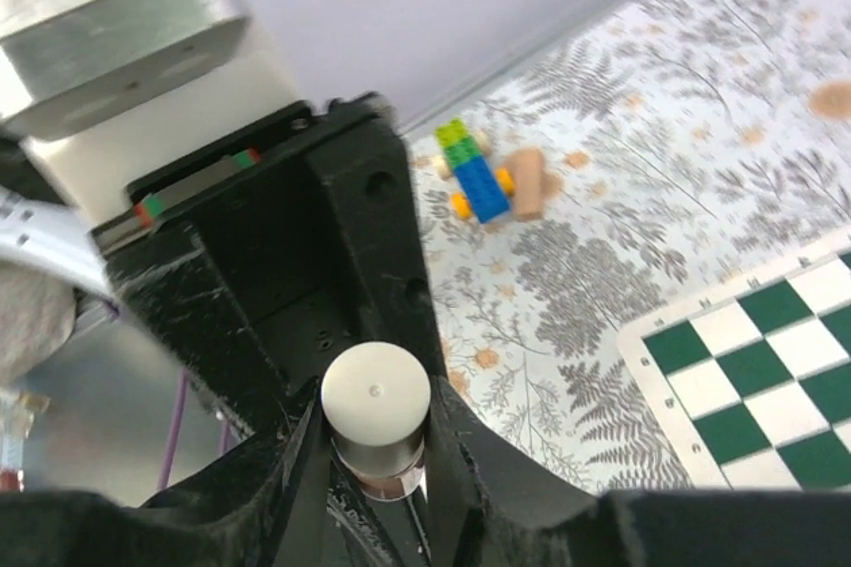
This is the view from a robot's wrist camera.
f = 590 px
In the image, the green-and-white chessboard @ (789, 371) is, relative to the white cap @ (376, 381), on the right.
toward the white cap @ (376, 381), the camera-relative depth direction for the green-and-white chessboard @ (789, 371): closer
